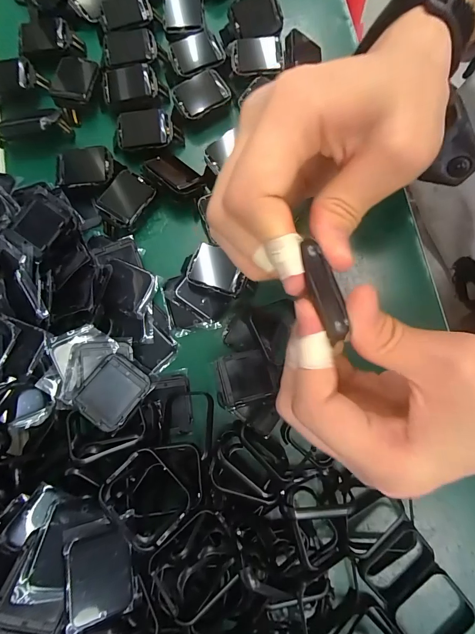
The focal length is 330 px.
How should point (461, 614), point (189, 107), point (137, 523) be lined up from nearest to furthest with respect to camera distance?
point (137, 523), point (461, 614), point (189, 107)

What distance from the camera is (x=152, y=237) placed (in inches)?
9.80

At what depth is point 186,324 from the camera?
23.3cm

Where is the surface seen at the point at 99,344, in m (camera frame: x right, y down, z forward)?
(-0.088, 0.018, 0.208)

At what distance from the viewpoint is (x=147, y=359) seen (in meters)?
0.23

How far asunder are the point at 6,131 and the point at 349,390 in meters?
0.29

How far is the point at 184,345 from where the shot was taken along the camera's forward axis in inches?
9.07

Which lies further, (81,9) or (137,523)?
(81,9)

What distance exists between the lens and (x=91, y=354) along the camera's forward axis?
0.21m

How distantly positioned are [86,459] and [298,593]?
0.14 metres

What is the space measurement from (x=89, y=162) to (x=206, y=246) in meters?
0.13

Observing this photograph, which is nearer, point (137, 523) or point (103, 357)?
point (137, 523)

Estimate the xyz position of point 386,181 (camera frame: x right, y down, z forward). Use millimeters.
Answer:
(56, -51, 124)

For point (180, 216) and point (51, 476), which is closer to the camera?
point (51, 476)

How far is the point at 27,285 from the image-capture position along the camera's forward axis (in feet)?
0.69

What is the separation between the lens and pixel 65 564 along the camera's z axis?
158mm

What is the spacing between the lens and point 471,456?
0.394ft

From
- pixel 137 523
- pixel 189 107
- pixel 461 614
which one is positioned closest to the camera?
pixel 137 523

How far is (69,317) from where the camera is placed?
0.21 m

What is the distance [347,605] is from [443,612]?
64 mm

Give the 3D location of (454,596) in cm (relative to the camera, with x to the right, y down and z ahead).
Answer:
(13.7, 17.6, 20.8)

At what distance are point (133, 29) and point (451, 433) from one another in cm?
34.4

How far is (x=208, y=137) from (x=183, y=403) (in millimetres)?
213
